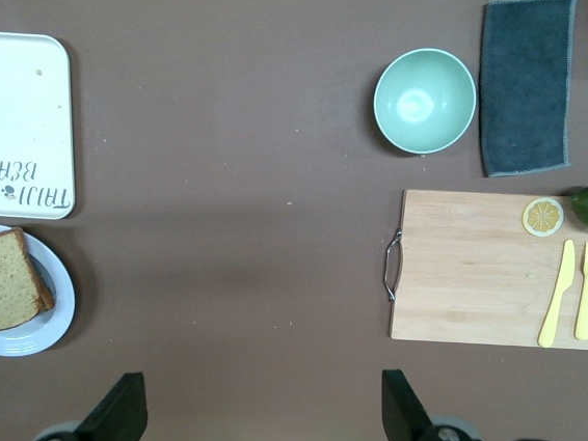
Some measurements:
**Question:** Checking: how far is point (576, 424) from my camera right now in centimeters? Answer in JSON.
**Answer:** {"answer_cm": 65.7}

**Question:** Point to a plate, then give the depth in centimeters. Answer in JSON.
**Answer:** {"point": [55, 292], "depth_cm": 61.1}

**Question:** For this image, is point (459, 252) less than 100 cm away from the camera? Answer in JSON.
**Answer:** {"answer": true}

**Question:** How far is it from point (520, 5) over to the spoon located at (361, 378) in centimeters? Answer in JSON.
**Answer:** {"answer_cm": null}

